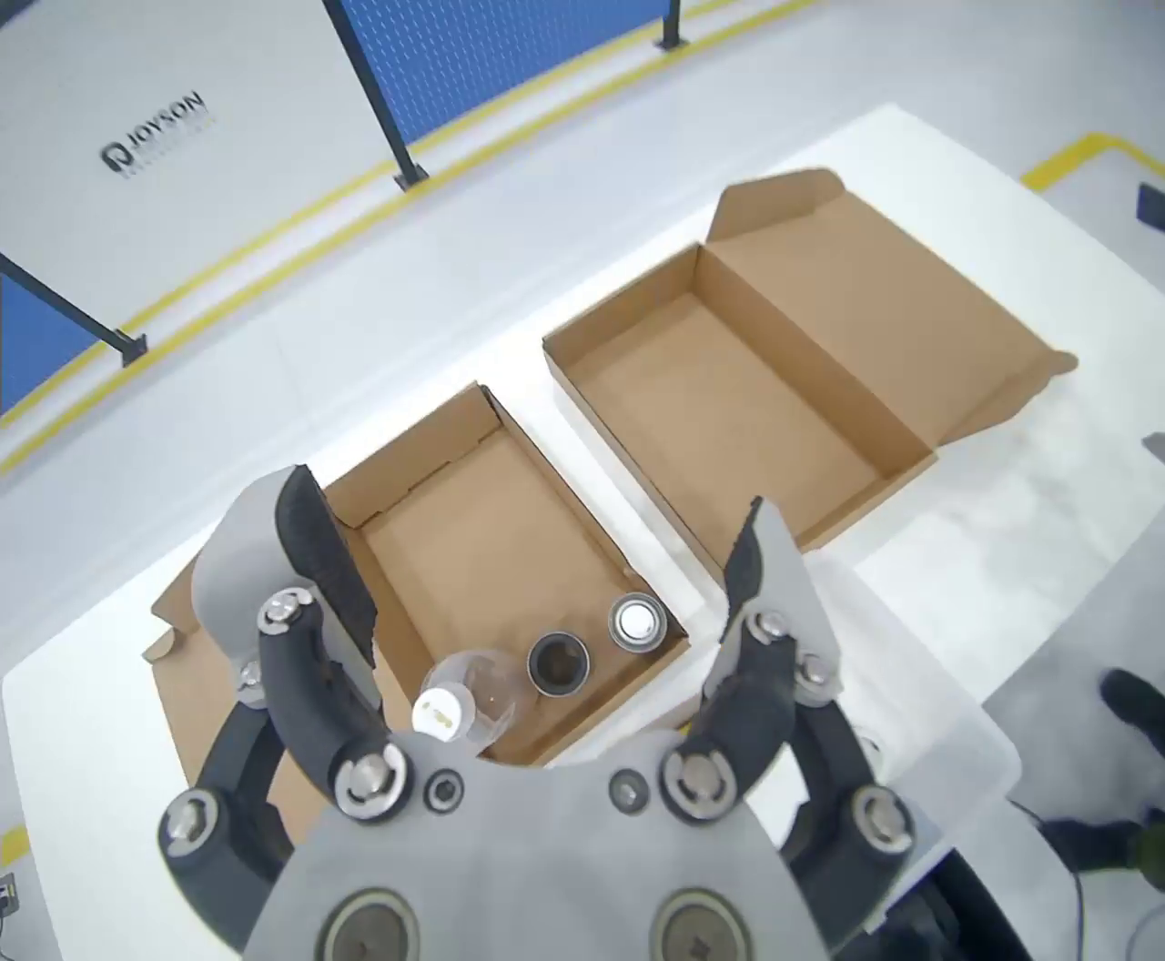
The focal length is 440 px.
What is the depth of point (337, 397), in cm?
159.2
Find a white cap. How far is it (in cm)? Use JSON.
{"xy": [442, 712], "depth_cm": 24.2}
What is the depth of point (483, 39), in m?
1.685
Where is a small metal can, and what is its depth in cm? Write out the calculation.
Pixel: (636, 622)
Endpoints: (638, 592), (638, 653)
Size in the image = 653 - 592 = 61 px
Real size ≈ 4.4 cm
Distance = focal length × real size / size in the image = 440 × 4.4 / 61 = 31.7 cm
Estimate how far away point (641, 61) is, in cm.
203.6
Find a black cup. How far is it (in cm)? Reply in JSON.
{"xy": [559, 661], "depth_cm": 36.1}
